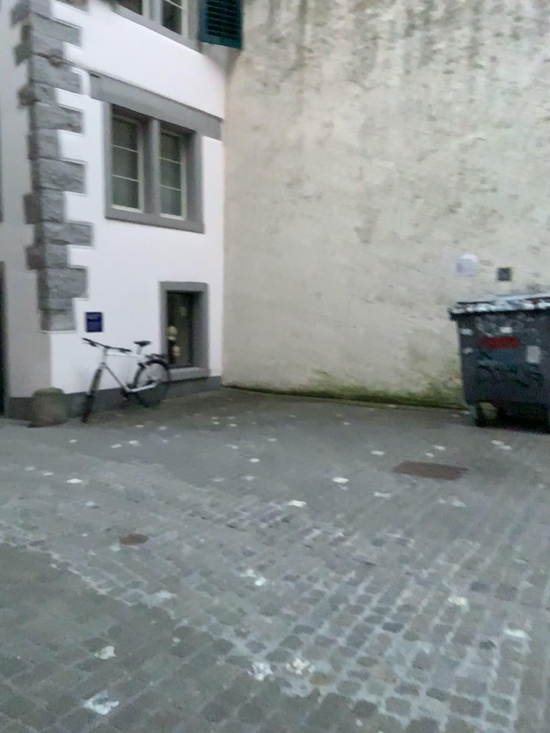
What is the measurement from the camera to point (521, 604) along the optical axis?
284 centimetres

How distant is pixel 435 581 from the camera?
307cm

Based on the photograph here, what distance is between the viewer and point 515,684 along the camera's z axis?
87.7 inches

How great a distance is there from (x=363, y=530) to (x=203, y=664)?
168 cm

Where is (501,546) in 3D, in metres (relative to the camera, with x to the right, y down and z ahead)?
(1.29, 1.07, 3.47)

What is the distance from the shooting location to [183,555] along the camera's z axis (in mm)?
3426

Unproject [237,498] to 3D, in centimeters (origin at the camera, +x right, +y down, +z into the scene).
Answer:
(-27, 103, 451)

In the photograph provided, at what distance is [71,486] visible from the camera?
4875 millimetres

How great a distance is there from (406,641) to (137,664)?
1.08m

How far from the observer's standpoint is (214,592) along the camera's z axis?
295 centimetres

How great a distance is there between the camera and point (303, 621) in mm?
2672

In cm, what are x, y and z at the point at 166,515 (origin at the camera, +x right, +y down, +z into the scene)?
(-73, 107, 414)

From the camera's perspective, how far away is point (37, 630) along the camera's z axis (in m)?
2.57

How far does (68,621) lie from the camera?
2.65m

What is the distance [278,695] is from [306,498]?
2325 millimetres
